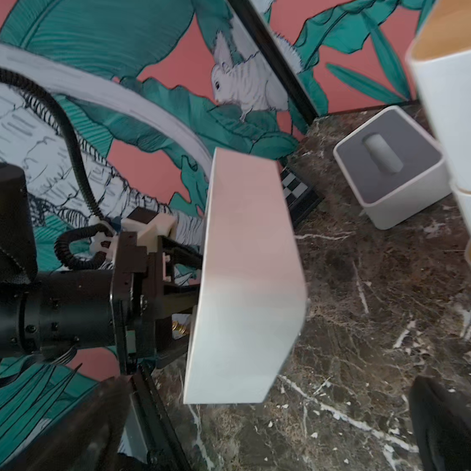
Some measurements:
Prompt: Does the TCP fall short of the grey-lidded box at column 389, row 156 after 50 cm along its heading? Reply YES or NO.
Response: NO.

Prompt: The grey-lidded box at column 389, row 156 right of the gripper? Reply YES or NO.
Response: YES.

